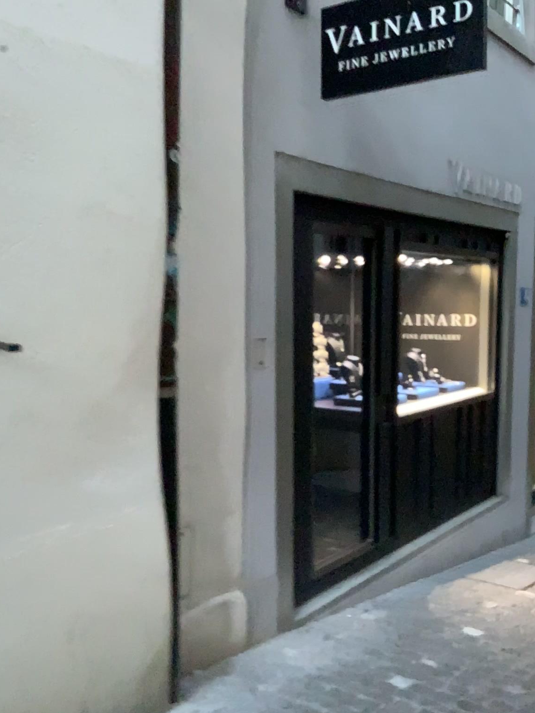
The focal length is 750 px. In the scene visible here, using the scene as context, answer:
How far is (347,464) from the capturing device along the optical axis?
16.0 feet

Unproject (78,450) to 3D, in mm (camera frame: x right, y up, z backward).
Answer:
(-569, -283, -2259)

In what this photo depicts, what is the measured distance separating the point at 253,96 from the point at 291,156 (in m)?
0.37

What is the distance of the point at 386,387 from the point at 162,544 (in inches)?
86.0

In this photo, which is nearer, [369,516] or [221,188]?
[221,188]

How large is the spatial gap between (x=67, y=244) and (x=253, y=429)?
4.83 feet

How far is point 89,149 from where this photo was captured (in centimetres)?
220

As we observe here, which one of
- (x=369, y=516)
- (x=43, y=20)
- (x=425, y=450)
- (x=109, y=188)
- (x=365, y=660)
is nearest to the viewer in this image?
(x=43, y=20)

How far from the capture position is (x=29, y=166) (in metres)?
2.04

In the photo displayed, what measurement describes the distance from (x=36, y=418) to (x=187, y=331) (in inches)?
35.3

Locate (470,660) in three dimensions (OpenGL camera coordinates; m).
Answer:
(0.93, -1.40, -3.40)

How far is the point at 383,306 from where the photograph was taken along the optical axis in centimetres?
445

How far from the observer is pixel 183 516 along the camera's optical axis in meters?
3.01

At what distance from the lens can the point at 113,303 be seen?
7.62ft

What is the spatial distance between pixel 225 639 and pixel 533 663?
4.74 feet

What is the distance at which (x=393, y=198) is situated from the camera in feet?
14.0

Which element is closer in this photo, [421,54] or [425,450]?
[421,54]

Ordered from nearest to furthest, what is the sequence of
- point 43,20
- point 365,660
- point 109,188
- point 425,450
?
1. point 43,20
2. point 109,188
3. point 365,660
4. point 425,450

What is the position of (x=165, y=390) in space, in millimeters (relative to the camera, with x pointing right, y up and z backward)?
(-357, -121, -2638)

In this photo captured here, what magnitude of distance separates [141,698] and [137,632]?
244 mm

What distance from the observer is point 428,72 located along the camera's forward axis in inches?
121

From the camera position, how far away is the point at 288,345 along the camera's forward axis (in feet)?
11.7

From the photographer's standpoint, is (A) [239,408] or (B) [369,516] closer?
(A) [239,408]
